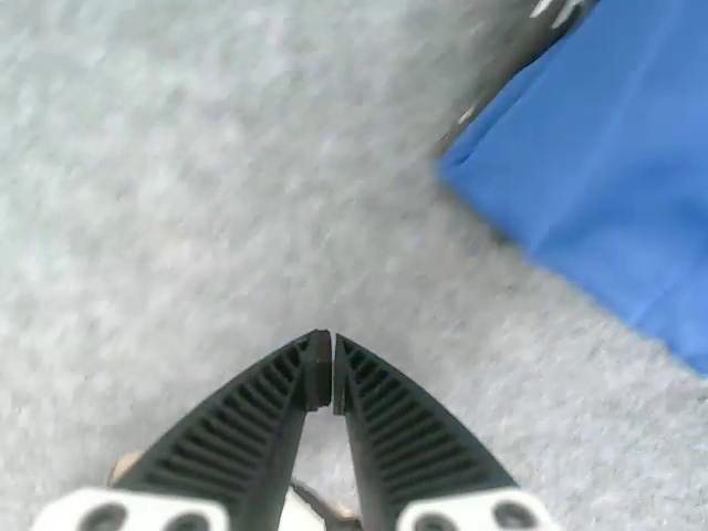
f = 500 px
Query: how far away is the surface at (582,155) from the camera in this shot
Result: I'd estimate 0.176 m.
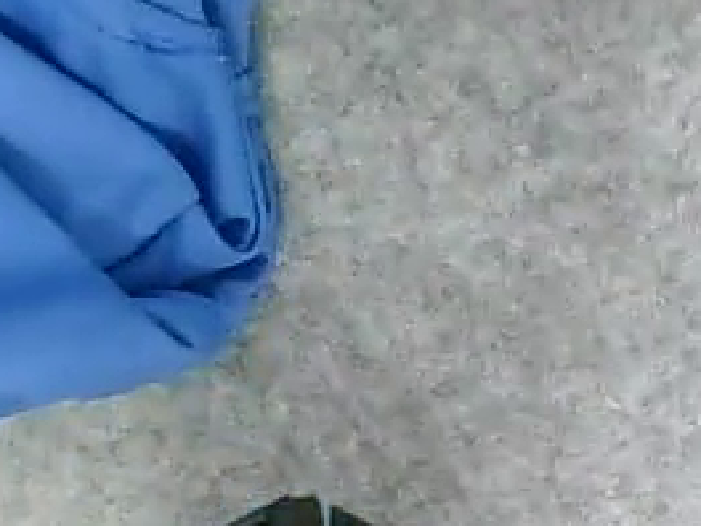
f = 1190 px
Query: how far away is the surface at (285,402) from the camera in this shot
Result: I'd estimate 0.229 m.
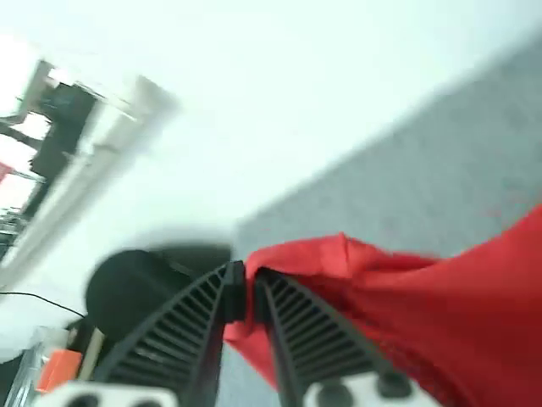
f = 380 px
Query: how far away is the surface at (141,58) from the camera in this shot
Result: I'd estimate 0.433 m.
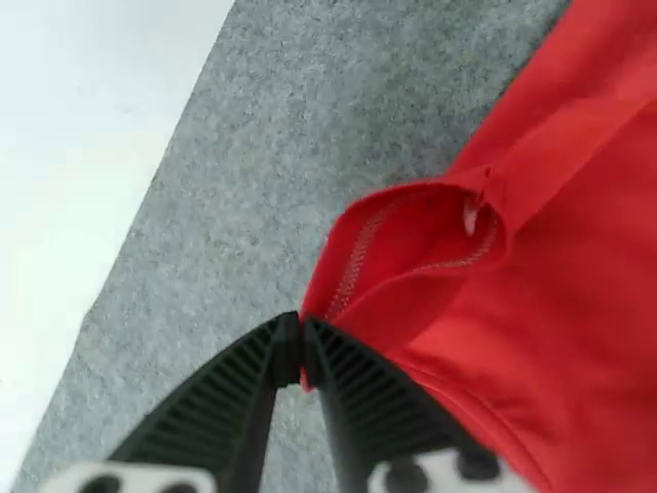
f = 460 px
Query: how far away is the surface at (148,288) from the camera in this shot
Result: I'd estimate 0.350 m.
